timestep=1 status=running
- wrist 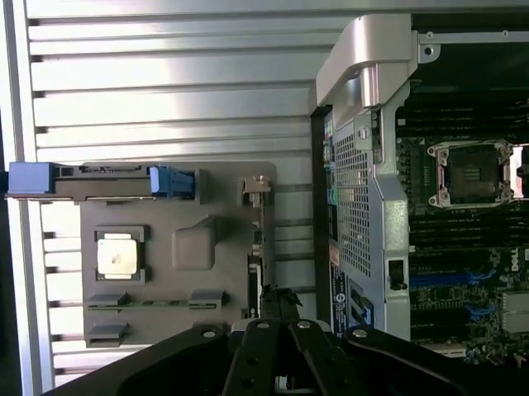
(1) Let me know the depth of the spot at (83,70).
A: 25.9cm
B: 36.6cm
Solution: B
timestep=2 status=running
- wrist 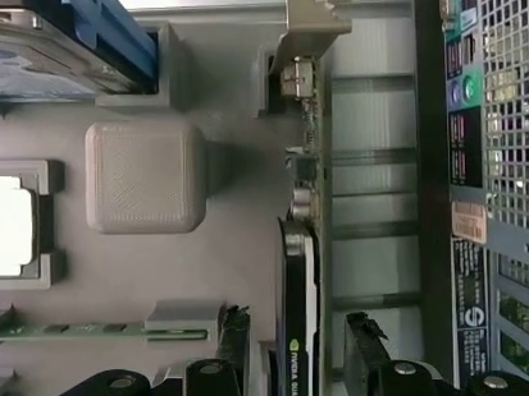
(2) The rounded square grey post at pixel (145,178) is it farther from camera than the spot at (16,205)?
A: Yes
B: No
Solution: B
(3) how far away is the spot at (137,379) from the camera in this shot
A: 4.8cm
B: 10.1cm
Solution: B
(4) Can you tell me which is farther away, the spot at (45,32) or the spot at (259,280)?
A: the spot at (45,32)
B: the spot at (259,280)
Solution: B
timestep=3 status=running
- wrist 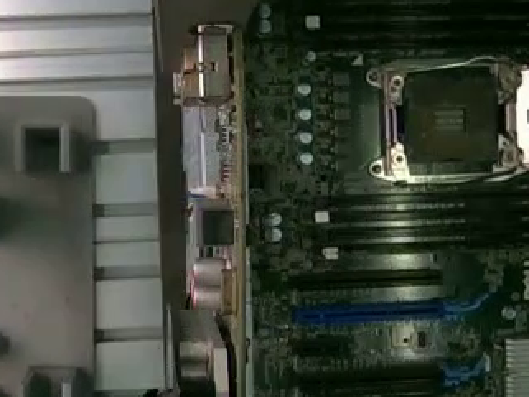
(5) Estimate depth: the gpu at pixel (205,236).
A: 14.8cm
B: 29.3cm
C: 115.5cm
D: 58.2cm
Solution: A
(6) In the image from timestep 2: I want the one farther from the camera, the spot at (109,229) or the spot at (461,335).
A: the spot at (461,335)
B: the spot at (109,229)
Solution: A
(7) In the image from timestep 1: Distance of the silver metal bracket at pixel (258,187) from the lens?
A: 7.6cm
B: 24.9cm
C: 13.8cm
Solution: B
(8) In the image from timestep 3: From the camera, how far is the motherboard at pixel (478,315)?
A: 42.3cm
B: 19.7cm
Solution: A
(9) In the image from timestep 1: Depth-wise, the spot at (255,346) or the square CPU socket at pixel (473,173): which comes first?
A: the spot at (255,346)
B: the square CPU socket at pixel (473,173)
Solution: A
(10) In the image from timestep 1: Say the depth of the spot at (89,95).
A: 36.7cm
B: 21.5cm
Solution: A
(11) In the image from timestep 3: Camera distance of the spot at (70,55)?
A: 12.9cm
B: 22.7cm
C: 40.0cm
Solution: C
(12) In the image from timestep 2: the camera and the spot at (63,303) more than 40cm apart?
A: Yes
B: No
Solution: B
